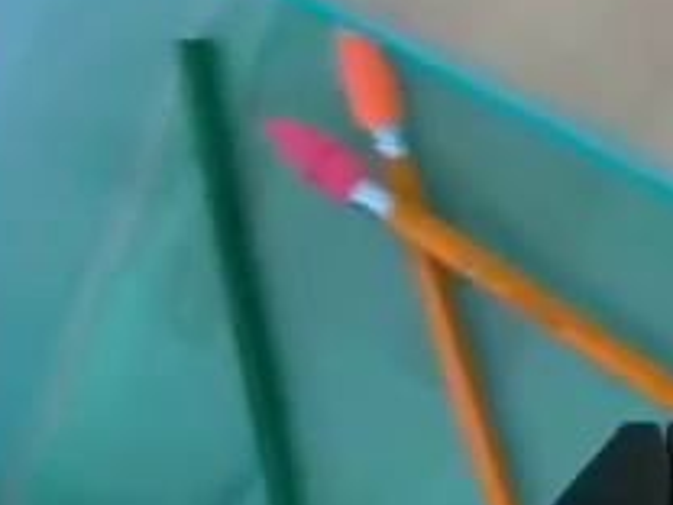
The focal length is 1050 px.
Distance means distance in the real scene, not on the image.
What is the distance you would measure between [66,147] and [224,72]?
46mm

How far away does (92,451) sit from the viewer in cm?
29.5

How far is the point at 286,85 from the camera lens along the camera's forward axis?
0.841 ft

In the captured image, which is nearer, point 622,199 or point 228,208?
point 622,199

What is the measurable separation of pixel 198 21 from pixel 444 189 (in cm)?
6.9

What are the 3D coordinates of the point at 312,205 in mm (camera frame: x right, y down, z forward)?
(-5, -11, 260)

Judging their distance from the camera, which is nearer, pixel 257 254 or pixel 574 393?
pixel 574 393

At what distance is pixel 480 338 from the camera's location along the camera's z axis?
0.824ft

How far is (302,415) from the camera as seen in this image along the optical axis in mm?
272

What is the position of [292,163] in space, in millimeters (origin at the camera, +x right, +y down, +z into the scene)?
(-9, -21, 259)

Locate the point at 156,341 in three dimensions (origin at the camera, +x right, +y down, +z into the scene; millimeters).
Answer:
(-43, 23, 282)

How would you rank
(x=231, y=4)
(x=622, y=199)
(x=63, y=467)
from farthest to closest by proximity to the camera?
(x=63, y=467), (x=231, y=4), (x=622, y=199)

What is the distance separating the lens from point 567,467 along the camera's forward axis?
25.1 centimetres

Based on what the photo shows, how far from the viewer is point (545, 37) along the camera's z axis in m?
0.234

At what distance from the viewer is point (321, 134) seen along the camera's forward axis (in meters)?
0.251

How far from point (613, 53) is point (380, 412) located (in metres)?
0.105

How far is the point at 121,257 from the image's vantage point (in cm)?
28.0

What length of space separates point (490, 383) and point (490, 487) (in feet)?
0.085

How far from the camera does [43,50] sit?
0.905 ft

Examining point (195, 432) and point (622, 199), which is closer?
point (622, 199)

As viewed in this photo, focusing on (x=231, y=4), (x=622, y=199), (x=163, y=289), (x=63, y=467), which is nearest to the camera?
(x=622, y=199)

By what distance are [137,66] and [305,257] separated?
60 mm
